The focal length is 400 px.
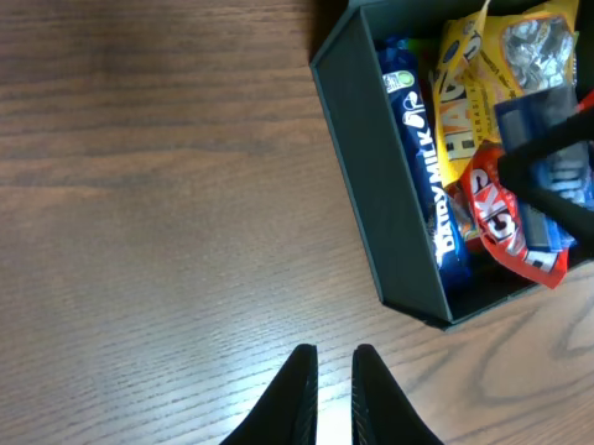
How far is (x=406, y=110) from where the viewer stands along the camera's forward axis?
0.227m

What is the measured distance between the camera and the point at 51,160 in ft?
0.799

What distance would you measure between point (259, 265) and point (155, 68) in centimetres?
14.0

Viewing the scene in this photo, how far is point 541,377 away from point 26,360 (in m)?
0.378

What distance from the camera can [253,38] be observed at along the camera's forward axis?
10.72 inches

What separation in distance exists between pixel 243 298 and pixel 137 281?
65mm

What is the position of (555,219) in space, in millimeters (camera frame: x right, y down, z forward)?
(108, -1, 159)

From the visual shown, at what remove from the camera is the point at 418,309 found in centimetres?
24.2

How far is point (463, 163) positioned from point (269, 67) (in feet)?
0.472

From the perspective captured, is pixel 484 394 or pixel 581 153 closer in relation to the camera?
pixel 581 153

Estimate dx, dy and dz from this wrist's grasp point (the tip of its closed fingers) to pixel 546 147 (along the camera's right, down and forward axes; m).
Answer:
(0.093, -0.064, 0.058)

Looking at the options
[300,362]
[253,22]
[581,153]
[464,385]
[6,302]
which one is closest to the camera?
[300,362]

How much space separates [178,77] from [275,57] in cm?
6.5

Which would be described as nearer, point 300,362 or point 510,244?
point 300,362

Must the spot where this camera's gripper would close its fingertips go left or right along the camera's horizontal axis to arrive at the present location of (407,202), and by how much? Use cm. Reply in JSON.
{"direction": "right", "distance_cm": 5.4}

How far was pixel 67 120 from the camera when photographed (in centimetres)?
24.6

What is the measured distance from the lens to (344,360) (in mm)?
284

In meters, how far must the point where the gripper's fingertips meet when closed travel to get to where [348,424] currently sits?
0.222

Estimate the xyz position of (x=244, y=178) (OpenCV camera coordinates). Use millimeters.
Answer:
(-34, -29, 269)

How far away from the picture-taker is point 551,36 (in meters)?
0.255

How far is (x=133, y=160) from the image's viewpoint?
0.832 feet

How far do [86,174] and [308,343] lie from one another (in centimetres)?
17.6

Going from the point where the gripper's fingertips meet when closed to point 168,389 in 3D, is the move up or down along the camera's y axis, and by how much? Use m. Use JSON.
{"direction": "down", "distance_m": 0.071}

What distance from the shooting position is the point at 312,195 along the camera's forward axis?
28.1 centimetres

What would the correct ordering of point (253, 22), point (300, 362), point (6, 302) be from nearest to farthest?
point (300, 362) < point (6, 302) < point (253, 22)

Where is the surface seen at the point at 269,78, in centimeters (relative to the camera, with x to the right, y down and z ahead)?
(-1.8, -9.7, 27.4)
